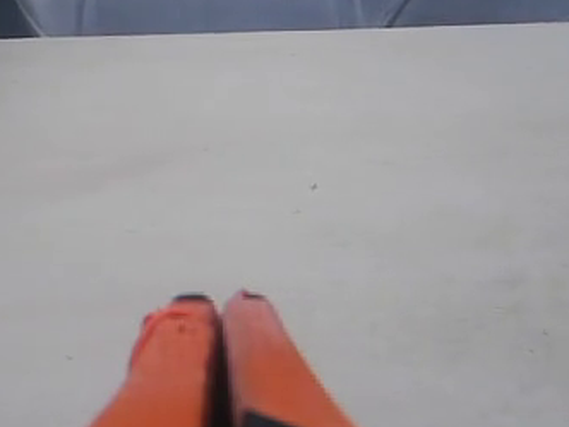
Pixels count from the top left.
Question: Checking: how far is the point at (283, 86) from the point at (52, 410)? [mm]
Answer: 314 millimeters

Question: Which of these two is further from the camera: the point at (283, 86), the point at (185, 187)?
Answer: the point at (283, 86)

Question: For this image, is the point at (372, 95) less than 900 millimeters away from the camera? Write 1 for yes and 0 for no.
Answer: 1

